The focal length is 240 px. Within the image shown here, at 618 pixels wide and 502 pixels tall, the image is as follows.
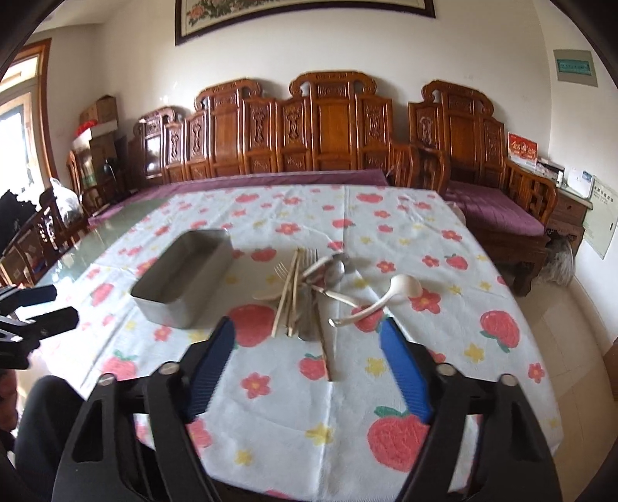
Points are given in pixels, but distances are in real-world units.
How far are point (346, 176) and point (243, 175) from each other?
635mm

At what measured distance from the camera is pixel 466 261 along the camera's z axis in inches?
15.78

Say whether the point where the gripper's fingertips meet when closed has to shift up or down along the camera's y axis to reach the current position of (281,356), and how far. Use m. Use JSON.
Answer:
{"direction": "down", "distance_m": 0.081}

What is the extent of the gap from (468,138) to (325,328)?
1.491 m

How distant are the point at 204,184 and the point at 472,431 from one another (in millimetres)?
1593

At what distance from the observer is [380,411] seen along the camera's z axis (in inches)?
8.12

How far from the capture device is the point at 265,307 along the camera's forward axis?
34.6 cm

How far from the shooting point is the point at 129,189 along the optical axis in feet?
5.191

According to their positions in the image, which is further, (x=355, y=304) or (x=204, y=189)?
(x=204, y=189)

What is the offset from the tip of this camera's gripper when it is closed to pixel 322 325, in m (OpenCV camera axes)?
(0.018, 0.051, 0.183)

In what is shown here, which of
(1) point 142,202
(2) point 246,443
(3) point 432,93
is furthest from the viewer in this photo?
(3) point 432,93

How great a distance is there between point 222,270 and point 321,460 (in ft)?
1.116

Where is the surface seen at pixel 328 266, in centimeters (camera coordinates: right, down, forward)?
(3.4, 1.0, 39.6)

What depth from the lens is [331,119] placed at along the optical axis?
3.996 feet

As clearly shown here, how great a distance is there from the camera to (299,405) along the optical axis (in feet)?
0.726

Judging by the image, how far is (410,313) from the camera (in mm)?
315

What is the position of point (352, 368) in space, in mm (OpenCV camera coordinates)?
(52, 126, 255)

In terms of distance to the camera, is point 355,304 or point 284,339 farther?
point 355,304

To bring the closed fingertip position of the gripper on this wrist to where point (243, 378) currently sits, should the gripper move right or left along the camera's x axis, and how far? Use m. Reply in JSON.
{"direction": "left", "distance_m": 0.077}

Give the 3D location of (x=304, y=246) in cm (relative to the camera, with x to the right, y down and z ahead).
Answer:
(-0.6, -2.7, 47.3)

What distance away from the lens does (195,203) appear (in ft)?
2.453

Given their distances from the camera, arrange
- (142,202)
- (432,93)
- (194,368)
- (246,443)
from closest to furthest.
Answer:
(194,368) → (246,443) → (142,202) → (432,93)

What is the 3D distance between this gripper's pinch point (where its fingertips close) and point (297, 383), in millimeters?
154

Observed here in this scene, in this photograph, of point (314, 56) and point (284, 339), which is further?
point (314, 56)

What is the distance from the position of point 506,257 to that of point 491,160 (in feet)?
2.396

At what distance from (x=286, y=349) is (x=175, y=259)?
0.992 feet

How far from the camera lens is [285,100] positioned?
1.217m
